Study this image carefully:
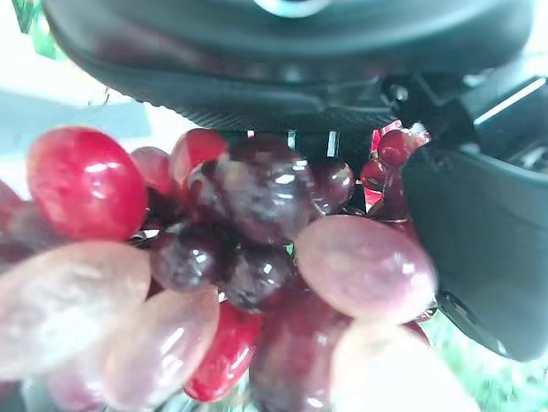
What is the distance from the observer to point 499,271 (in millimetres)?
51

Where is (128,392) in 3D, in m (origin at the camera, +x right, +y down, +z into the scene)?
(-0.033, 0.042, 0.061)

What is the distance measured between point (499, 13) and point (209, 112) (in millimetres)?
54

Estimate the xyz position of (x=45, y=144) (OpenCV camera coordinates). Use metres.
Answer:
(-0.055, -0.015, 0.067)

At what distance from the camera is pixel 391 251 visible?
0.195 ft

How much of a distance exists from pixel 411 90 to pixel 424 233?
1.28 inches

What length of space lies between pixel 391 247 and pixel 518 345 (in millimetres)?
36

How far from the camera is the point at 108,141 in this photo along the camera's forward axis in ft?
0.236

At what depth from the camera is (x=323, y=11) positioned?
4.0 centimetres

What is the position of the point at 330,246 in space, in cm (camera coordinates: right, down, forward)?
(1.4, 1.0, 6.4)

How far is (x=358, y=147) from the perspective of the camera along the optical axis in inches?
4.09

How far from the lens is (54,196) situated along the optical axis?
0.213ft

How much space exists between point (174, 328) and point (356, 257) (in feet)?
0.158

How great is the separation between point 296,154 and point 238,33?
0.033m

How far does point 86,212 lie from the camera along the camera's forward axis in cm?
6.6

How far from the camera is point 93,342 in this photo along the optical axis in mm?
62

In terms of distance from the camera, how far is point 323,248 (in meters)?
0.065

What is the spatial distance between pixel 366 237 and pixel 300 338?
1.20 inches
